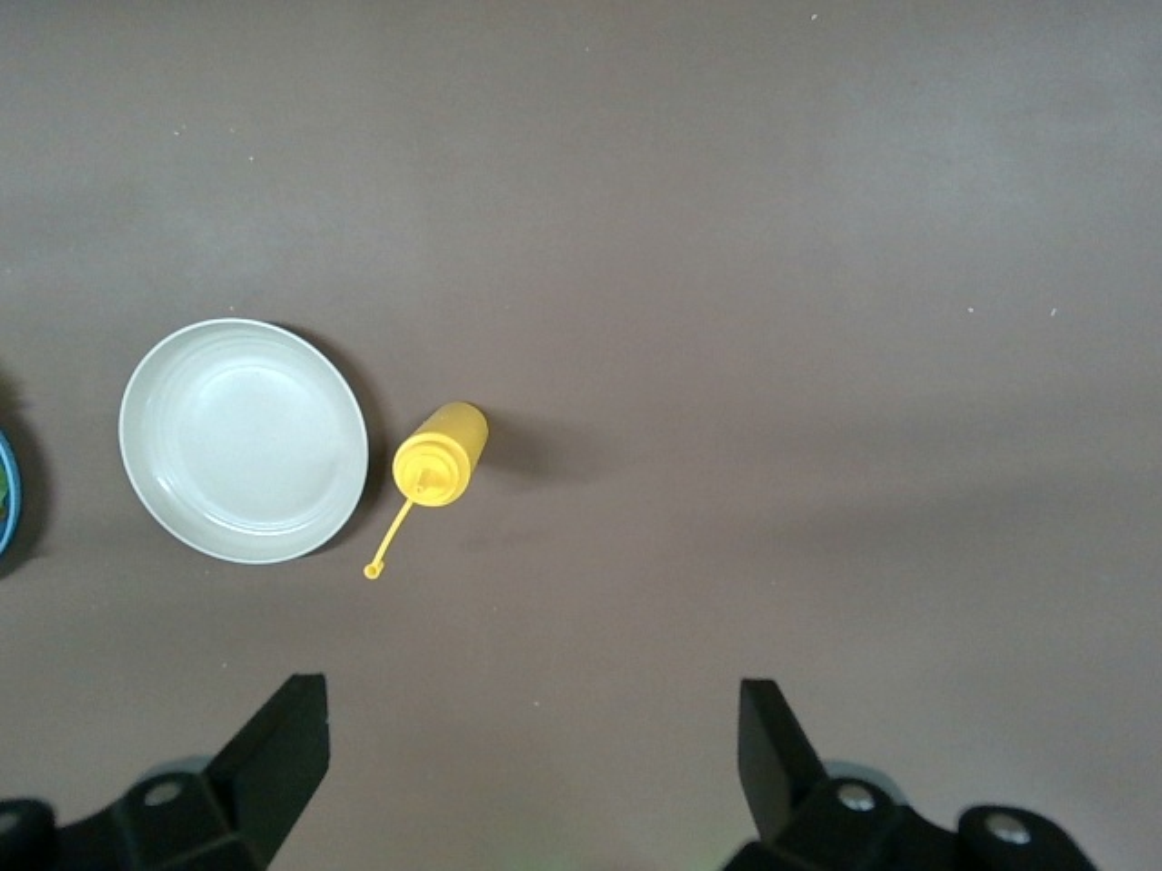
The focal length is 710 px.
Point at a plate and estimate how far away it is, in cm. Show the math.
Pixel: (242, 441)
Endpoints: (128, 383), (360, 499)
Apparent size = sqrt((360 - 128)^2 + (499 - 383)^2) = 259 px
Real size ≈ 20.0 cm
Depth = focal length * real size / apparent size = 710 * 20.0 / 259 = 54.8 cm
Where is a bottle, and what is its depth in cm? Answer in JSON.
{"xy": [438, 459], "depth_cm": 42.2}
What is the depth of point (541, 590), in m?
0.60
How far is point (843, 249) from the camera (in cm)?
54.1
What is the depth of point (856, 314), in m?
0.55
